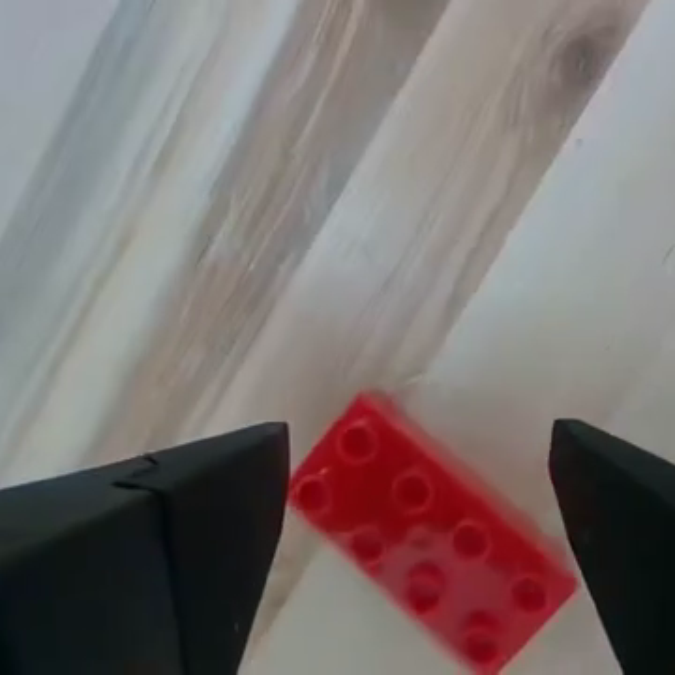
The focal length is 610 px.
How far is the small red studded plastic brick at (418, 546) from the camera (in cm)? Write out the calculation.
True size ≈ 3.2 cm
Edge pixels: (383, 586), (479, 478)
Apparent size = √((479 - 383)² + (586 - 478)²) = 144 px
Distance = focal length × true size / apparent size = 610 × 3.2 / 144 = 13.6 cm
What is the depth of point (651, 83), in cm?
14.2
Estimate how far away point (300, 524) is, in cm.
16.3
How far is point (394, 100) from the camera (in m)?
0.156
